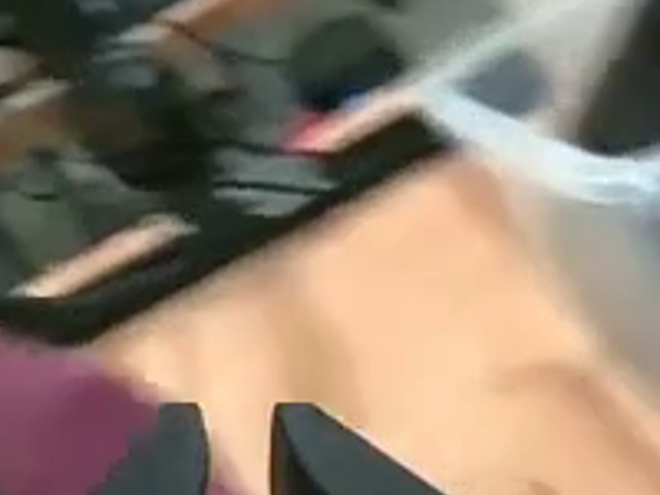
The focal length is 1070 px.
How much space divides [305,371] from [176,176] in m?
0.223

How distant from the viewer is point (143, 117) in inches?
28.44

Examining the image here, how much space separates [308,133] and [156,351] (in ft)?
0.852

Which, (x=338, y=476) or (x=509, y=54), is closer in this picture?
(x=338, y=476)

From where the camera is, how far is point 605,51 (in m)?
0.476

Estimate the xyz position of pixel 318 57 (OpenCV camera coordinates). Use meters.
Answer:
(-0.037, -0.440, 2.541)

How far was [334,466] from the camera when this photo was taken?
93mm

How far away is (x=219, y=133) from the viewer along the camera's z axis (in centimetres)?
78.2

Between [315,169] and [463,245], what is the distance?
0.187m

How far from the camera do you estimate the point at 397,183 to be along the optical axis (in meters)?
0.778

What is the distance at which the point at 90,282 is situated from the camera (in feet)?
2.787

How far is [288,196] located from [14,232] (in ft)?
4.329

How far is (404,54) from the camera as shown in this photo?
96.76 inches

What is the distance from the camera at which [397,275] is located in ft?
2.170

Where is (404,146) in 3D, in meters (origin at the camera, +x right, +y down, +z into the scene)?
(0.050, -0.072, 0.795)

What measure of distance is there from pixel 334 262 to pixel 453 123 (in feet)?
0.980

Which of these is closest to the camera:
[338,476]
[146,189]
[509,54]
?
[338,476]

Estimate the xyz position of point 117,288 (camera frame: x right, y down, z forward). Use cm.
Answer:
(-16.0, 3.1, 78.7)

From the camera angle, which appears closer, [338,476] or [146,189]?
[338,476]

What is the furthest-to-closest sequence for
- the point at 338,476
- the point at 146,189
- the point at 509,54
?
the point at 146,189
the point at 509,54
the point at 338,476

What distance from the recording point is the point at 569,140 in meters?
0.473

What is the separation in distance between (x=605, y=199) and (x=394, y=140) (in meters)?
0.487
